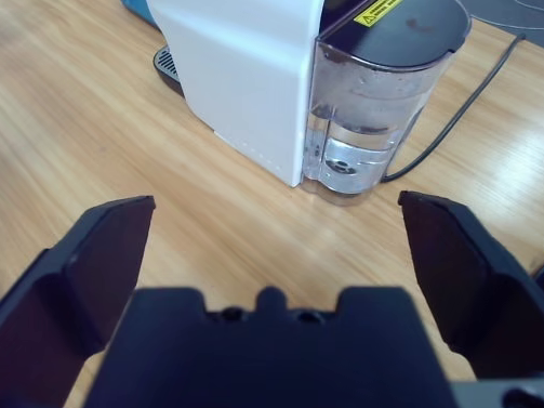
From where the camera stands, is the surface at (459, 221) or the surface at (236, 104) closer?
The surface at (459, 221).
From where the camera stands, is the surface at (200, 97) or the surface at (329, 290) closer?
The surface at (329, 290).
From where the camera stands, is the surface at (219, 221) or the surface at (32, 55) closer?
The surface at (219, 221).
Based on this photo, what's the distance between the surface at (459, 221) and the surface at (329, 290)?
0.215 m.
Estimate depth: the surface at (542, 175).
0.346 m.
